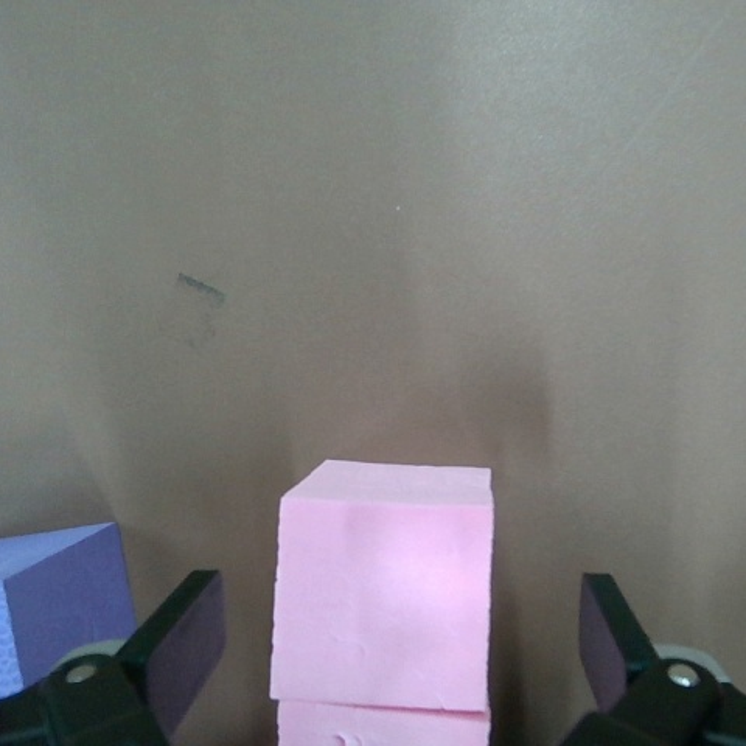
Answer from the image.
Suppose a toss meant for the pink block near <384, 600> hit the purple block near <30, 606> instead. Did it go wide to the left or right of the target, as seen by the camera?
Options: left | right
left
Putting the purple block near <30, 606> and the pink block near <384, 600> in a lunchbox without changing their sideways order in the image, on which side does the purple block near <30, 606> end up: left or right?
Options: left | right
left
